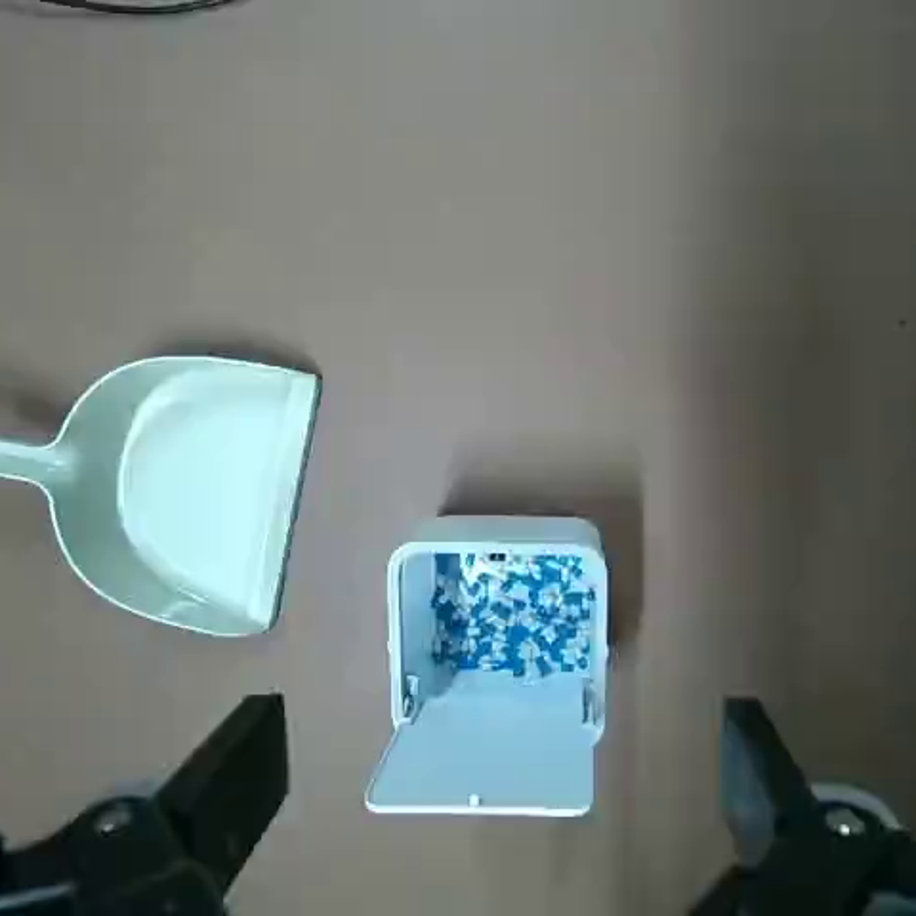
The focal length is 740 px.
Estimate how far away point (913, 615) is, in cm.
61.2
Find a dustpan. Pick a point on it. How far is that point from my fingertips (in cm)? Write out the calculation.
Where the fingertips would meet: at (508, 708), depth ≈ 15.6 cm
Dustpan: at (168, 476), depth ≈ 63.0 cm
Forward = object depth - fingertip depth = 63.0 - 15.6 = 47.4 cm
Right of the fingertips ≈ -31.5 cm
Down from the fingertips ≈ -4.4 cm
Distance = √(forward² + right² + down²) = √(47.4² + (-31.5)² + (-4.4)²) = 57.1 cm
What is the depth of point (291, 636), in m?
0.644
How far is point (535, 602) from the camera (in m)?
0.623
